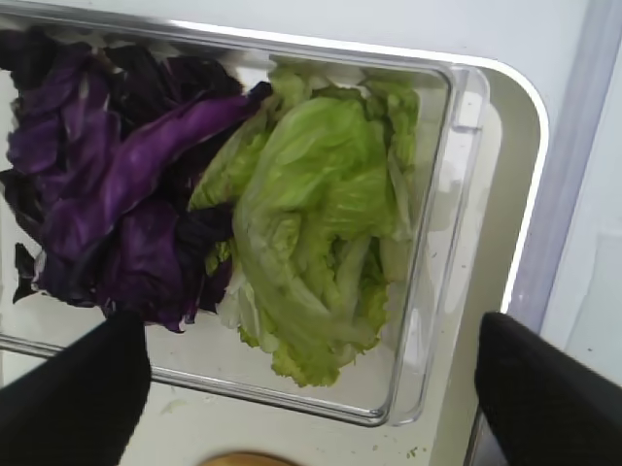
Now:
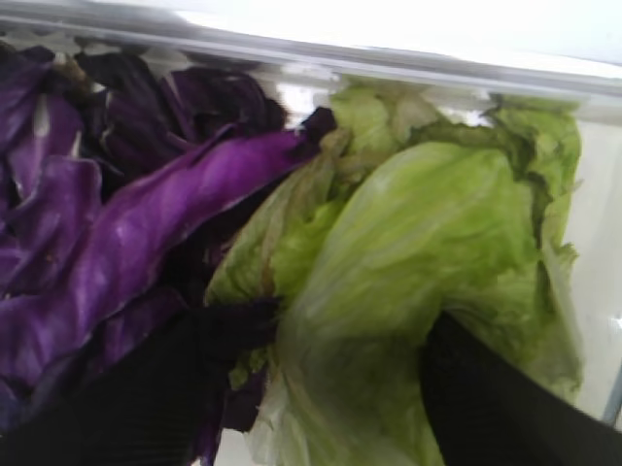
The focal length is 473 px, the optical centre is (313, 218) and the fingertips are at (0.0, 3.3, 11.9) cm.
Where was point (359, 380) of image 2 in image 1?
[282, 244]
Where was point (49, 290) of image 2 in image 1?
[86, 196]
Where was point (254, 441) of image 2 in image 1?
[222, 310]
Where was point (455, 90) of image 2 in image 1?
[341, 68]
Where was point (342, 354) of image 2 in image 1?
[270, 227]
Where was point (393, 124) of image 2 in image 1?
[306, 91]
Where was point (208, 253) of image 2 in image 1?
[190, 181]
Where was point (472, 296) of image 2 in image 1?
[343, 187]
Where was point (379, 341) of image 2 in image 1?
[292, 218]
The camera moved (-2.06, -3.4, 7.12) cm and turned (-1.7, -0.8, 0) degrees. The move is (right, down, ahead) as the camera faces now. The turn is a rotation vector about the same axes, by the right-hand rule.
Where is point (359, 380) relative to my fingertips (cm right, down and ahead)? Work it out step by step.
In image 1: (282, 244)
Lens distortion: small
With the camera's turn undone = (282, 244) rotated by (1.7, 0.8, 0) degrees = (289, 230)
Disparity in y = 230 - 380 = -150 px
Pixels from centre = 230 - 218 = 12 px
Depth = (focal length * move down - pixels from centre * move ahead) / disparity = (473 * (-3.4) - 12 * 7.12) / (-150) = (-1608.2 - 85.44) / (-150) = -1693.64 / (-150) = 11.3 cm
Right of the camera = (x - centre x) * depth / focal length = (359 - 313) * 11.3 / 473 = 1.1 cm
Down from the camera = (y - centre y) * depth / focal length = (380 - 218) * 11.3 / 473 = 3.9 cm
Offset = (right, down, depth) - fingertips = (1.1, 3.9, 11.3) - (0.0, 3.3, 11.9) = (1.1, 0.6, -0.6) cm
Between the fingers? yes
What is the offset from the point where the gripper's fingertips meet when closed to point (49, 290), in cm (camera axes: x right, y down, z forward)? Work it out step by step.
In image 1: (86, 196)
Lens distortion: small
With the camera's turn undone = (86, 196) rotated by (1.7, 0.8, 0) degrees = (94, 182)
Disparity in y = 182 - 290 = -108 px
Pixels from centre = 182 - 218 = -36 px
Depth = (focal length * move down - pixels from centre * move ahead) / disparity = (473 * (-3.4) - (-36) * 7.12) / (-108) = (-1608.2 - (-256.32)) / (-108) = -1351.88 / (-108) = 12.5 cm
Right of the camera = (x - centre x) * depth / focal length = (49 - 313) * 12.5 / 473 = -7.0 cm
Down from the camera = (y - centre y) * depth / focal length = (290 - 218) * 12.5 / 473 = 1.9 cm
Offset = (right, down, depth) - fingertips = (-7.0, 1.9, 12.5) - (0.0, 3.3, 11.9) = (-7.0, -1.4, 0.6) cm
Between the fingers? no
